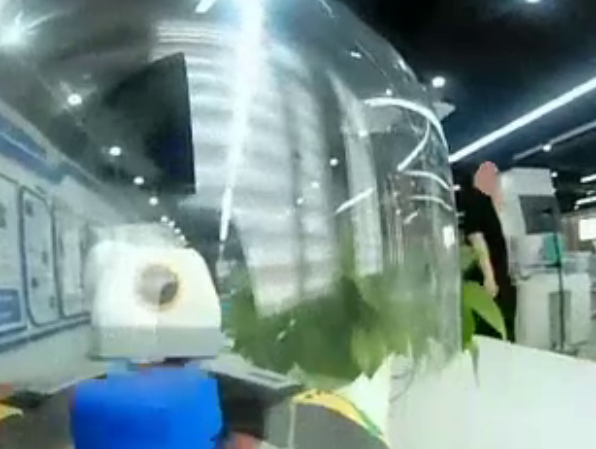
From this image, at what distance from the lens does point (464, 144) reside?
4.837 metres

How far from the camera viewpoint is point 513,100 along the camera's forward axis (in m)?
3.711

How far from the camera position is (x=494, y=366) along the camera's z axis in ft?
2.887

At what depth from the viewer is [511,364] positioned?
87.7 centimetres

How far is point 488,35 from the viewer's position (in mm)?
2858
